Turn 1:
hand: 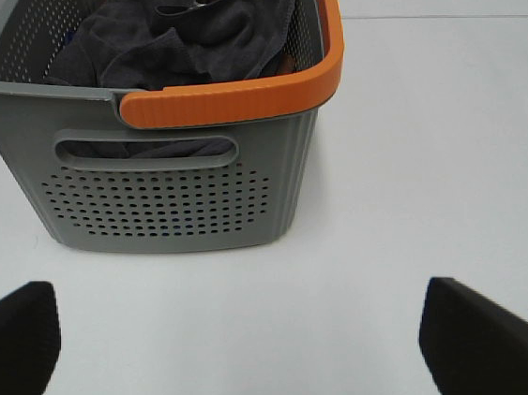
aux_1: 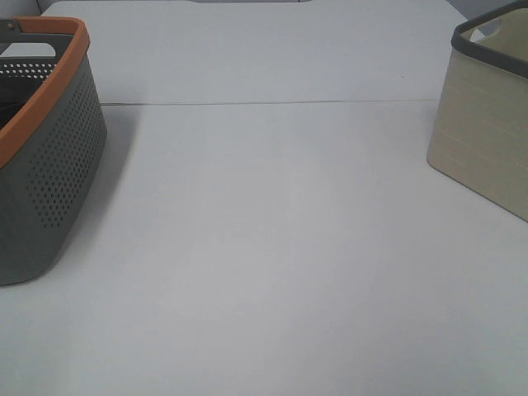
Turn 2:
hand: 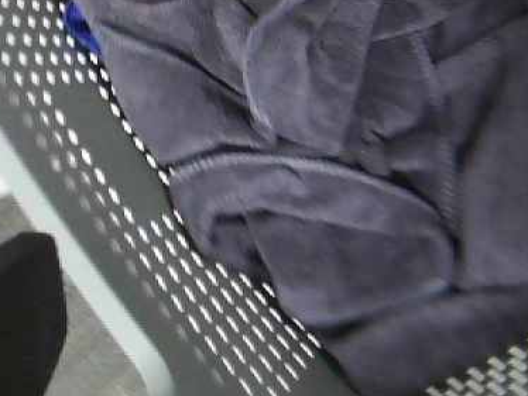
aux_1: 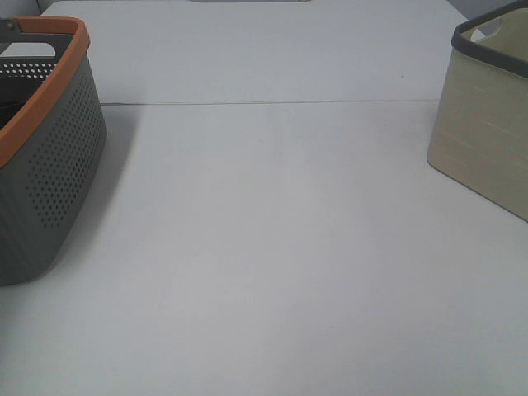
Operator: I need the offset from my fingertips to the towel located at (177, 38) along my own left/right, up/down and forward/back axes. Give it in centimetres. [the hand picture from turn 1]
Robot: Left: 5.5 cm, then up: 5.1 cm, then forward: 36.7 cm
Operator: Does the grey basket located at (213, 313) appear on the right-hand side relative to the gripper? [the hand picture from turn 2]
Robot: No
